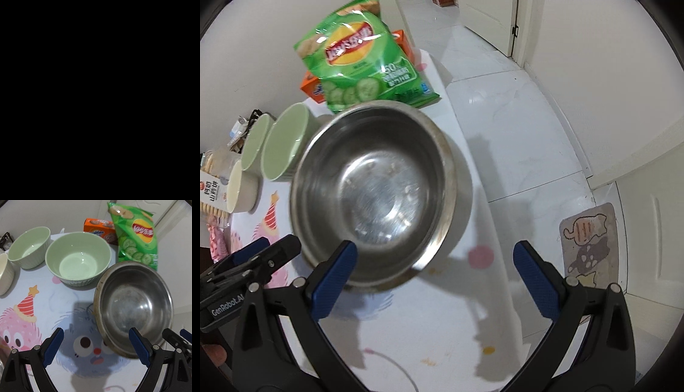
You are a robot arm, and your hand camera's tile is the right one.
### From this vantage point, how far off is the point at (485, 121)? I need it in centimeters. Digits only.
96.8

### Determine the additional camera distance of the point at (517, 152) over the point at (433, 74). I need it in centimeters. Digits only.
67.8

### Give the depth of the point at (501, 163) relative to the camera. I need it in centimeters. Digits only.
90.5

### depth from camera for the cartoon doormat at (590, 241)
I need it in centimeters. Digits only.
70.4

